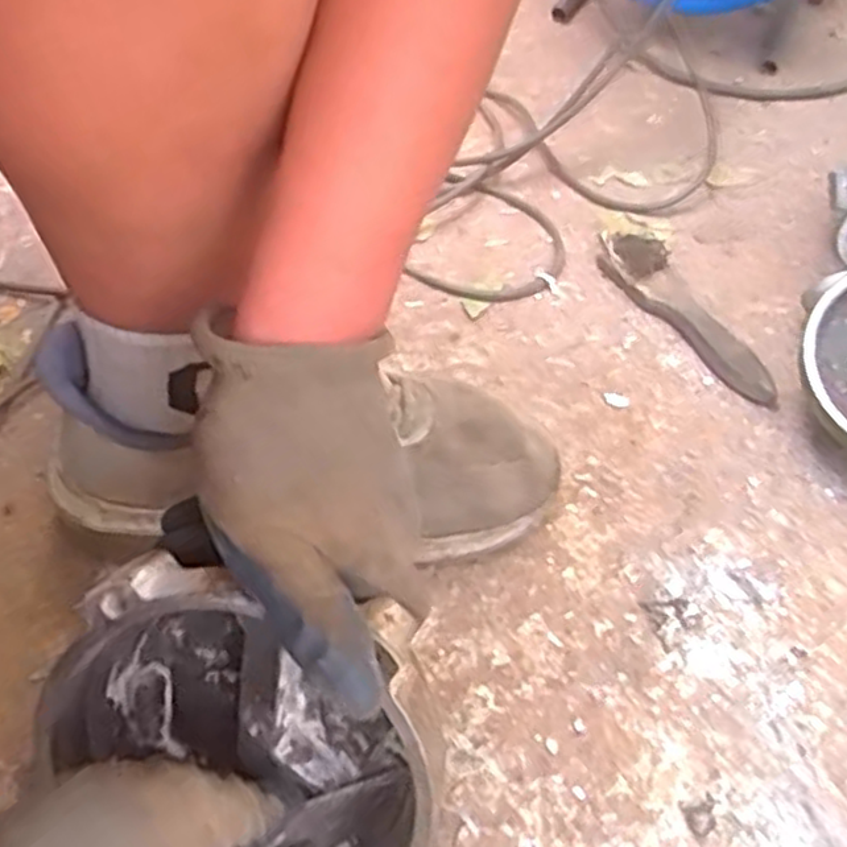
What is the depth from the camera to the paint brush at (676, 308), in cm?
66.5
